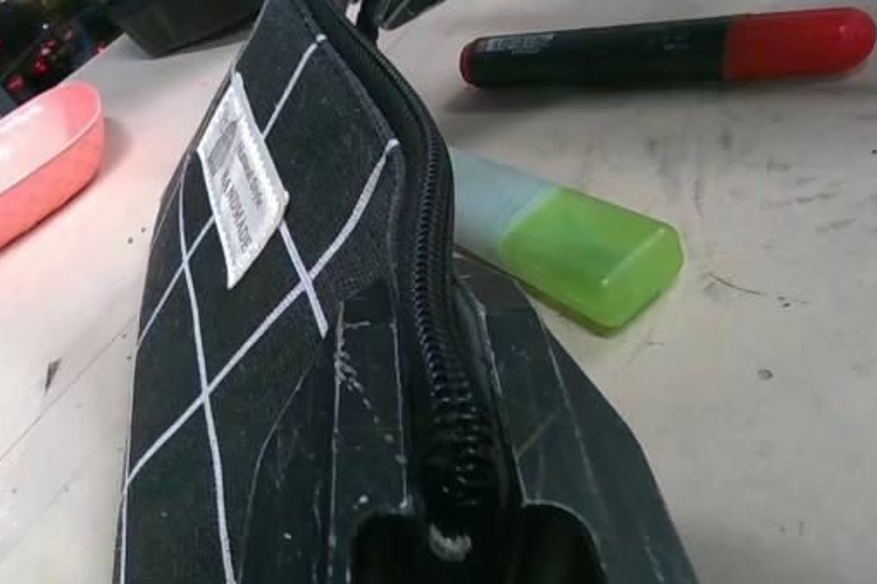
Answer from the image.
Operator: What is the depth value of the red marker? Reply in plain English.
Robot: I'd say 19.4 centimetres.
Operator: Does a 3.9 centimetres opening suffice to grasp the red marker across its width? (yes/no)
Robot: Yes.
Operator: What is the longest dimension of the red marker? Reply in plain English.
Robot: Around 12.1 centimetres, longest side.
